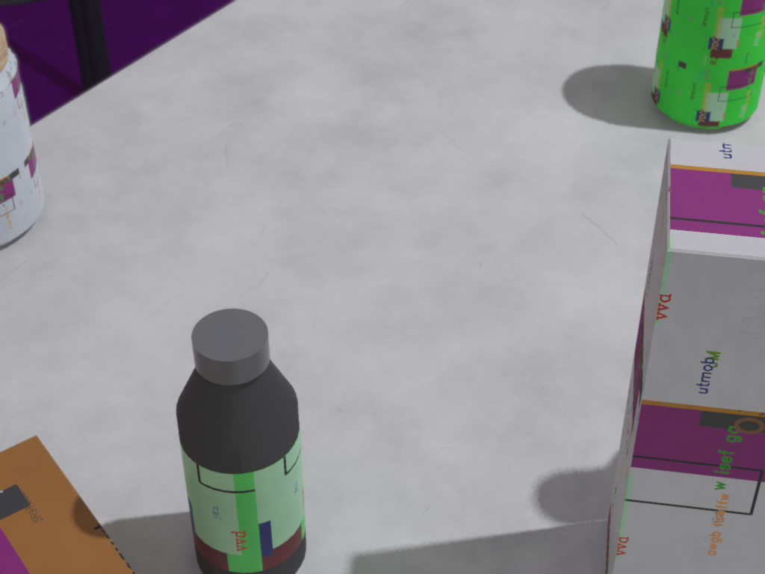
measured distance the surface at (632, 503) to the bottle located at (241, 451) (mm):
154
the bottle located at (241, 451) depth estimate (mm):
571
the surface at (288, 309) z distance from camera (mm):
770
the surface at (240, 441) camera depth (mm):
570
